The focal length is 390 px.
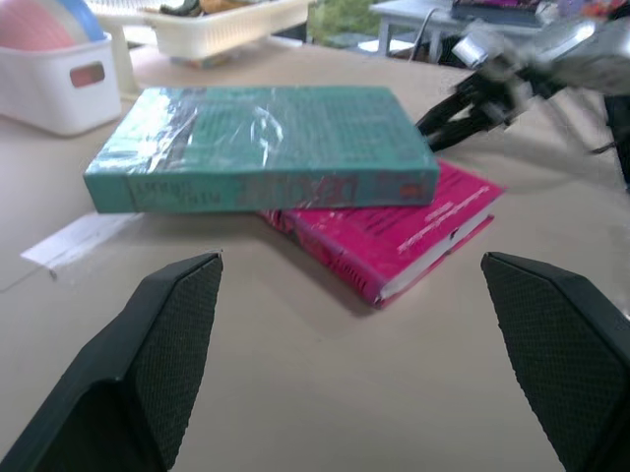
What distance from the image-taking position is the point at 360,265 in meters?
0.235

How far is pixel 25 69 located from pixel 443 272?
0.429m

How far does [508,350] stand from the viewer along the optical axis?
9.0cm

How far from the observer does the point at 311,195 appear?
0.271 meters

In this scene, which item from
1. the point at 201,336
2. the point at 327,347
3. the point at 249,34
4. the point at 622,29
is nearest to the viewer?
the point at 201,336

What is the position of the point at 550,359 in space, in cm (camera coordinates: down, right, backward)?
(2.3, 4.6, -7.4)

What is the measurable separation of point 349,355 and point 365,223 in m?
0.094

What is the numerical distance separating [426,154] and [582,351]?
232mm

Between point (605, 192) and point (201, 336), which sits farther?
point (605, 192)

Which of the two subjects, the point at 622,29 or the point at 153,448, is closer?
the point at 153,448

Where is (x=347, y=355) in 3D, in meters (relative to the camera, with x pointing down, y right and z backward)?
(0.062, 0.018, -0.207)

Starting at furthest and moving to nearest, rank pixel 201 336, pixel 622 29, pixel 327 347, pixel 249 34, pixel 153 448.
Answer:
1. pixel 249 34
2. pixel 622 29
3. pixel 327 347
4. pixel 201 336
5. pixel 153 448

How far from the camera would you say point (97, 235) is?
272mm

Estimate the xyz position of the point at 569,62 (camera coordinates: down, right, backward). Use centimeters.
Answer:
(-15.3, 21.9, -32.7)

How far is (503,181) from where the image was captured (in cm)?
36.4

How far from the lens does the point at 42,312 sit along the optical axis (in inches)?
8.61

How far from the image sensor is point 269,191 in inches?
10.50

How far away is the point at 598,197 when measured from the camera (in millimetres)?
353

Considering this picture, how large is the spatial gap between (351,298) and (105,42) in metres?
0.379

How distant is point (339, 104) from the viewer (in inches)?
13.91

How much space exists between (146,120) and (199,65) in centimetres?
35.1

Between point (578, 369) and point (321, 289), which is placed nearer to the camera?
point (578, 369)

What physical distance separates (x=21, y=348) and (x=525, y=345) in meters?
0.233
